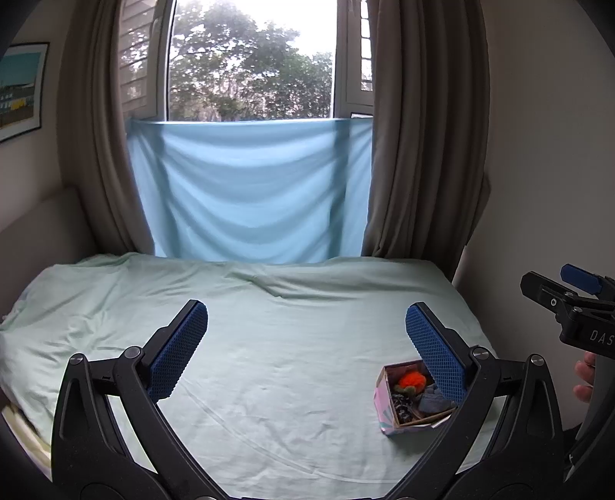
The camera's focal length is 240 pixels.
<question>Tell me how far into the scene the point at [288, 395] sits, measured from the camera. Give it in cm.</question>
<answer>around 52.0 cm</answer>
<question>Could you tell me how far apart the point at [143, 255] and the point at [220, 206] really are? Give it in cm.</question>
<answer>around 48.5 cm</answer>
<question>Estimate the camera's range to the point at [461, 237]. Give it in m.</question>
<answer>around 0.985 m</answer>
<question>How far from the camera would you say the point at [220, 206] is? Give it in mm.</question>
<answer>around 1132 mm</answer>
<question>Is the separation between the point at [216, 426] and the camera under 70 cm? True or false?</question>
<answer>true</answer>
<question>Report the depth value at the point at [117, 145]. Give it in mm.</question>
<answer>around 774 mm</answer>
